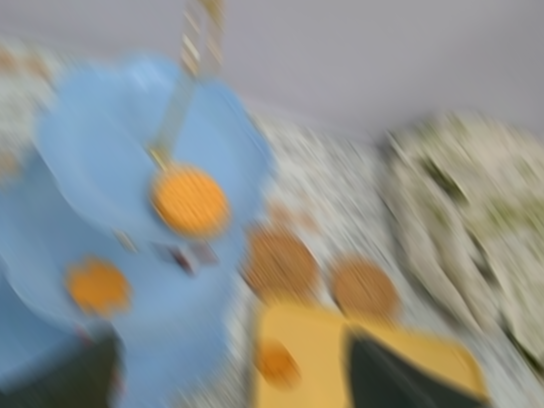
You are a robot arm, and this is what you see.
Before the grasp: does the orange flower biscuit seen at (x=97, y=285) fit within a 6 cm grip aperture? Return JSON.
{"value": true}
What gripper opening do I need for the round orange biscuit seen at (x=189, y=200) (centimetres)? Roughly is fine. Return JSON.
{"value_cm": 5}
